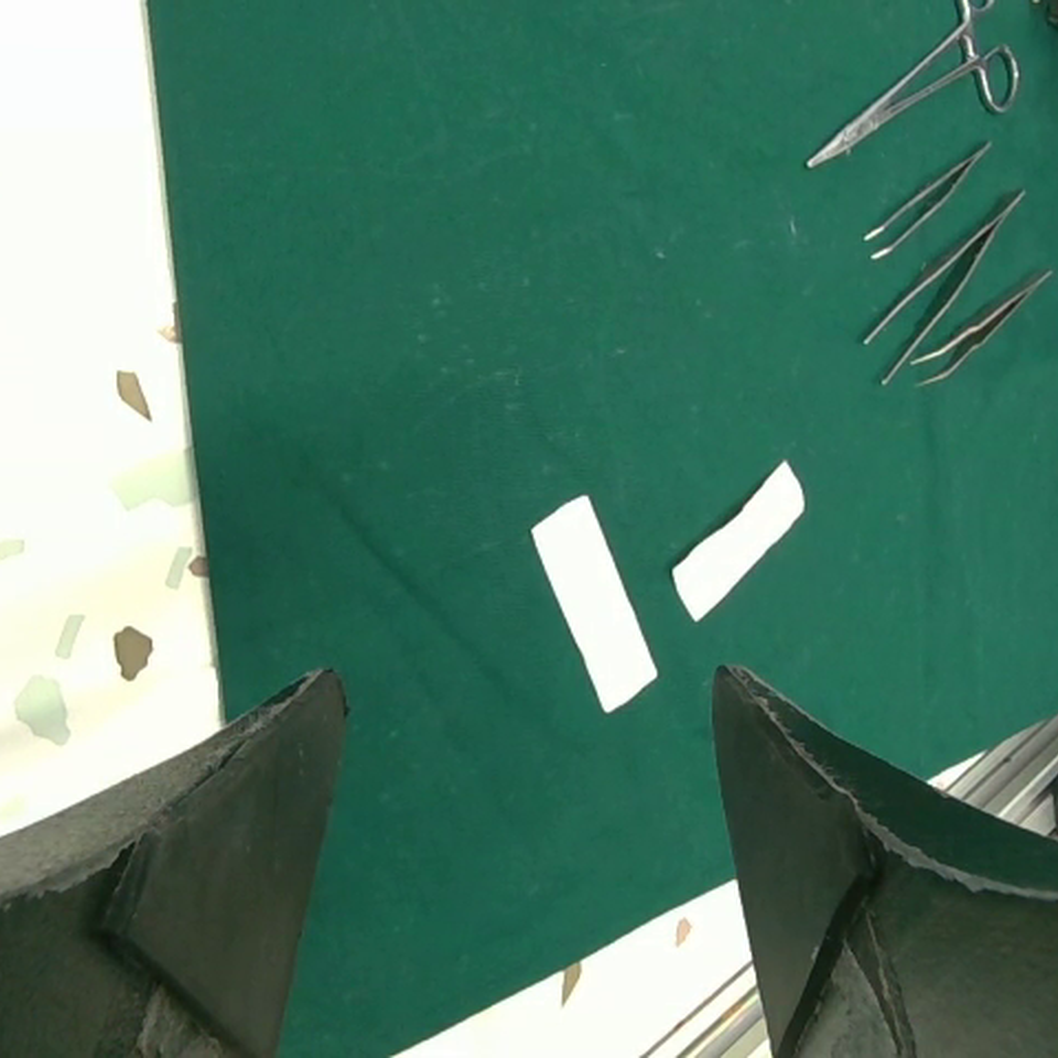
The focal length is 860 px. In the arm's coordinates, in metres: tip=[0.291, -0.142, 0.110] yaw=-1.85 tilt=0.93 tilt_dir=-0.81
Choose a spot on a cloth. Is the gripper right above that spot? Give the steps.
Cloth: at (514, 258)
Spot straight below the gripper: (333, 603)
Offset right in the picture: about 0.055 m
Offset up in the picture: about 0.098 m
Picture right, in the arm's axes = (cos(yaw), sin(yaw)) = (cos(-1.85), sin(-1.85)) = (-0.276, -0.961)
Picture up, in the arm's axes = (-sin(yaw), cos(yaw)) = (0.961, -0.276)
Move = offset right * picture right + offset up * picture up = 0.055 * (-0.276, -0.961) + 0.098 * (0.961, -0.276) = (0.079, -0.080) m
New position = tip + move = (0.291, -0.142) + (0.079, -0.080) = (0.370, -0.222) m
Length of the move = sqrt(0.079^2 + (-0.080)^2) = 0.112 m
Lined up (within 0.02 m)? 0.112 >= 0.02, so no
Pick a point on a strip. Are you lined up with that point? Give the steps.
Strip: at (574, 552)
Spot straight below the gripper: (333, 603)
Offset right in the picture: about 0.078 m
Offset up in the picture: about 0.010 m
Picture right, in the arm's axes = (cos(yaw), sin(yaw)) = (cos(-1.85), sin(-1.85)) = (-0.276, -0.961)
Picture up, in the arm's axes = (-sin(yaw), cos(yaw)) = (0.961, -0.276)
Move = offset right * picture right + offset up * picture up = 0.078 * (-0.276, -0.961) + 0.010 * (0.961, -0.276) = (-0.012, -0.078) m
New position = tip + move = (0.291, -0.142) + (-0.012, -0.078) = (0.279, -0.220) m
Length of the move = sqrt((-0.012)^2 + (-0.078)^2) = 0.079 m
Lined up (within 0.02 m)? 0.079 >= 0.02, so no
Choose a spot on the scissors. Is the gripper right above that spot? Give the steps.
Scissors: at (975, 65)
Spot straight below the gripper: (333, 603)
Offset right in the picture: about 0.295 m
Offset up in the picture: about 0.217 m
Picture right, in the arm's axes = (cos(yaw), sin(yaw)) = (cos(-1.85), sin(-1.85)) = (-0.276, -0.961)
Picture up, in the arm's axes = (-sin(yaw), cos(yaw)) = (0.961, -0.276)
Move = offset right * picture right + offset up * picture up = 0.295 * (-0.276, -0.961) + 0.217 * (0.961, -0.276) = (0.127, -0.343) m
New position = tip + move = (0.291, -0.142) + (0.127, -0.343) = (0.418, -0.485) m
Length of the move = sqrt(0.127^2 + (-0.343)^2) = 0.366 m
Lined up (within 0.02 m)? 0.366 >= 0.02, so no
